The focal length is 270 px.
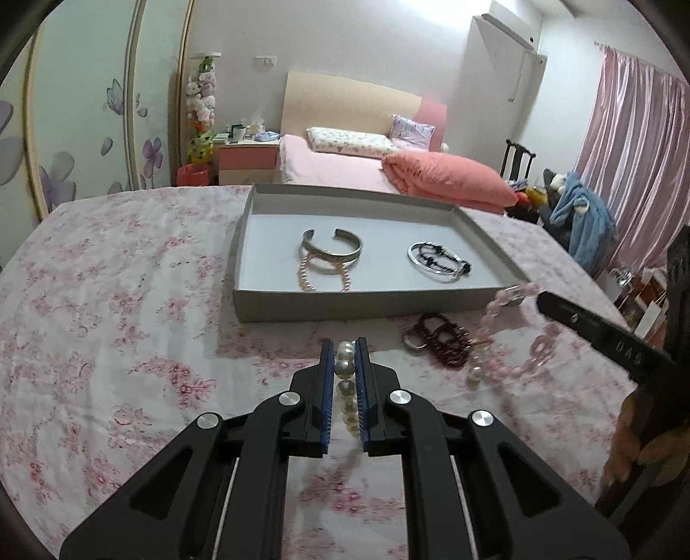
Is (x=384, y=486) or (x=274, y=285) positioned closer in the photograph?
(x=384, y=486)

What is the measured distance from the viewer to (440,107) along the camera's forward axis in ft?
6.516

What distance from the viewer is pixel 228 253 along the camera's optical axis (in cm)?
25.8

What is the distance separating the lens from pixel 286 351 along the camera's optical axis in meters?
0.188

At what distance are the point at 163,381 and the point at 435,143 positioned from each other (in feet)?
8.641

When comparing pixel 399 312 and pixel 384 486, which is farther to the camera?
pixel 399 312

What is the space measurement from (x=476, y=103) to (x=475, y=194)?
1.731 metres

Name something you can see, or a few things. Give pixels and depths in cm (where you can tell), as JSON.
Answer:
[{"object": "silver cuff", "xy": [331, 249]}, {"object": "floral-covered counter", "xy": [107, 323]}, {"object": "small pink pearl strand", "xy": [324, 278]}, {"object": "white pearl bracelet", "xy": [345, 379]}, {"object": "dark red bead bracelet", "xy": [440, 343]}, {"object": "grey tray", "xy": [345, 308], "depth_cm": 20.9}]

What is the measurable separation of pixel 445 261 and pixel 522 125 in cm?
328.2

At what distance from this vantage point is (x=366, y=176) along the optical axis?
1.447 meters

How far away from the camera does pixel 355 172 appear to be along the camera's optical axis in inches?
57.61

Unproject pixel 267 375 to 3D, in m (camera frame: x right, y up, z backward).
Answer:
(-0.053, -0.065, -0.170)

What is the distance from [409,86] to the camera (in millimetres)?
1864

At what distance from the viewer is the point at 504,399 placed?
0.180m

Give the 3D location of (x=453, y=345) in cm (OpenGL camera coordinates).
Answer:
(9.6, -5.8, -21.6)

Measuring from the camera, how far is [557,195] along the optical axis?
4.965 feet

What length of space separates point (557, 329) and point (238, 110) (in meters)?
2.318

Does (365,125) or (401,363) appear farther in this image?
(365,125)
